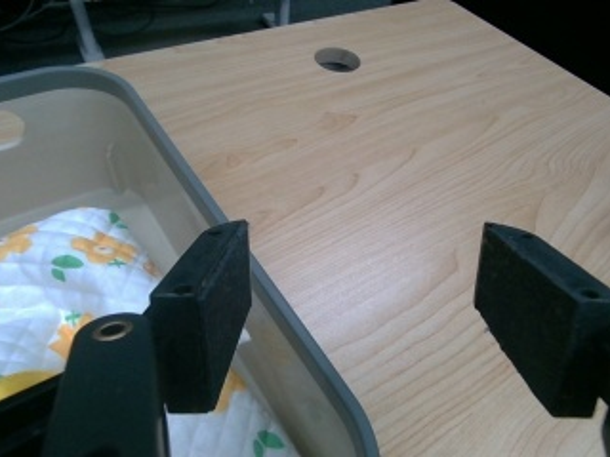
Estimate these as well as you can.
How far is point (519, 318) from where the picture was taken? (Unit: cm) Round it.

8 cm from the camera.

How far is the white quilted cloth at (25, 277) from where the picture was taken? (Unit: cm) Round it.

20 cm from the camera.

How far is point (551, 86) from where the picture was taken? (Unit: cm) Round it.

44 cm from the camera.

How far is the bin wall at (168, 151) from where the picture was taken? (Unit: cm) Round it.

20 cm from the camera.

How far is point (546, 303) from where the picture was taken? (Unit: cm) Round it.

7 cm from the camera.

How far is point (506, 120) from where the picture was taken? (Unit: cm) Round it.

39 cm from the camera.

